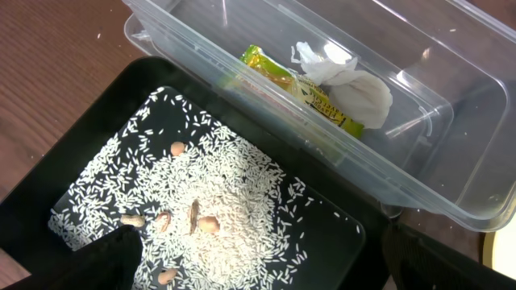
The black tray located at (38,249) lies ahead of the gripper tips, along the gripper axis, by 8.5 cm.
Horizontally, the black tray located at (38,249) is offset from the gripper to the left.
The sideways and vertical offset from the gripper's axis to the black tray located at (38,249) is 18.4 cm to the left and 10.0 cm down.
